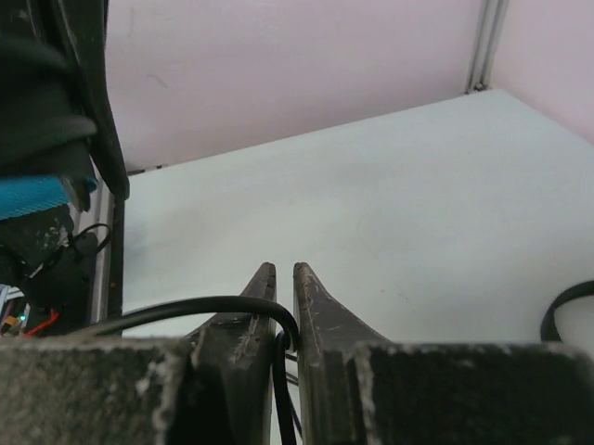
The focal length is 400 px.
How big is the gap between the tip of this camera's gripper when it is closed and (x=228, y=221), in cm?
41.7

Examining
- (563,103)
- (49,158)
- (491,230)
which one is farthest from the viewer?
(563,103)

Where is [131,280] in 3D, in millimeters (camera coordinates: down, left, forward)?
(72, 207, 491)

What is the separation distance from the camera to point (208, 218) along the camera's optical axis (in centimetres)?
56.4

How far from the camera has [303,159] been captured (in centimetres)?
64.8

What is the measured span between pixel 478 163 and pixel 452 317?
0.282 metres

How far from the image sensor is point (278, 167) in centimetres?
63.7

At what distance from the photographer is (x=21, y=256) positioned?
37.4cm

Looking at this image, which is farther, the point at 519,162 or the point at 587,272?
the point at 519,162

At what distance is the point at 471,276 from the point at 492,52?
527 mm

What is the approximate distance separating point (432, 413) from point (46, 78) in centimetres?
12.8

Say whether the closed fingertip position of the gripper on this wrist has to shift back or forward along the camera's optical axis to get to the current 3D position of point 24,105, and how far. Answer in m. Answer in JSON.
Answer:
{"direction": "back", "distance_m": 0.048}

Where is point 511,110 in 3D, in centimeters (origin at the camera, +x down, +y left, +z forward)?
(-19.4, -37.3, 70.1)

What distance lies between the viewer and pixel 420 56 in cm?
76.1

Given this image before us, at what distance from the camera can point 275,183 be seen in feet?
1.995

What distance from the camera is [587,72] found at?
0.597 m

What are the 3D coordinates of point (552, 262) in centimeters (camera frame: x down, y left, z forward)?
(4.6, -28.9, 45.7)

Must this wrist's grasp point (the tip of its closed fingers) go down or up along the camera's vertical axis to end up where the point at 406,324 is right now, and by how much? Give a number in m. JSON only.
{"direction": "down", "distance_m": 0.088}

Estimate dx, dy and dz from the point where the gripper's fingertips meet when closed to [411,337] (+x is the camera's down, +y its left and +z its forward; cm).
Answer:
(9.8, -12.0, 25.6)

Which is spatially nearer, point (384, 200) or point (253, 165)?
point (384, 200)

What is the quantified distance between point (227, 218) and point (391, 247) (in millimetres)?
226

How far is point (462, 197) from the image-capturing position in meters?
0.551

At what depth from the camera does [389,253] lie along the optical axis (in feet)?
1.602

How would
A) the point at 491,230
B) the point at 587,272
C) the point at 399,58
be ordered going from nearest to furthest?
1. the point at 587,272
2. the point at 491,230
3. the point at 399,58

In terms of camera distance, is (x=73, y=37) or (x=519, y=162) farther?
(x=519, y=162)

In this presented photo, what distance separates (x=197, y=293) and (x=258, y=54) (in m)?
0.423

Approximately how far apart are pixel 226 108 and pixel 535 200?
50.9 centimetres
